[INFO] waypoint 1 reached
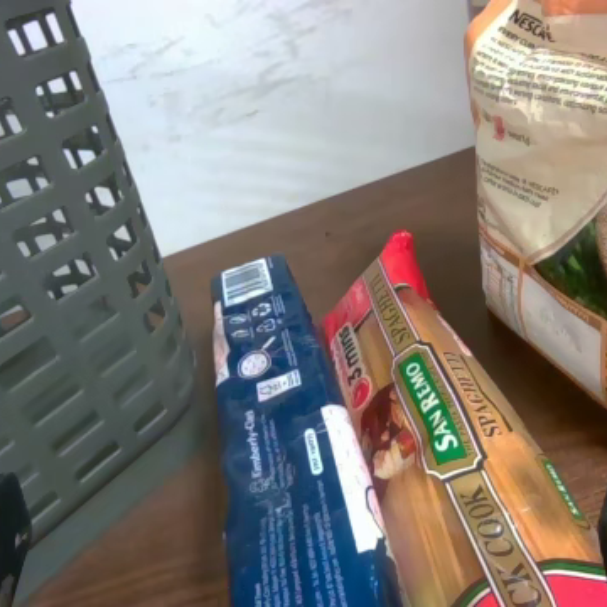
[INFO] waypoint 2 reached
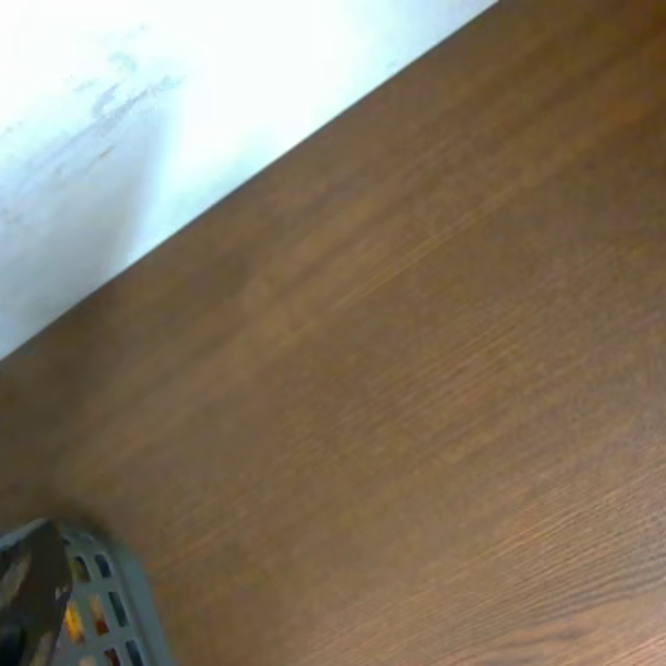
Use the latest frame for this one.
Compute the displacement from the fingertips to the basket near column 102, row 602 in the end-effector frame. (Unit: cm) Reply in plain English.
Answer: Head 21.0cm left, 28.6cm down and 23.7cm forward.
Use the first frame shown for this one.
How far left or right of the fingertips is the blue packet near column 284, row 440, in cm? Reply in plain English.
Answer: Should be 1.6cm left.
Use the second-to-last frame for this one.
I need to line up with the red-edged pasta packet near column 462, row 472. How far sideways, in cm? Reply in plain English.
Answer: About 5.9cm right, I think.
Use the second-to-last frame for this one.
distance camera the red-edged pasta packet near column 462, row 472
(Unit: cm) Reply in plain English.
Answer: The depth is 22.8cm.
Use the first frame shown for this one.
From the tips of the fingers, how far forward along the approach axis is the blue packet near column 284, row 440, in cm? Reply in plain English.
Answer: Around 11.7cm to go.
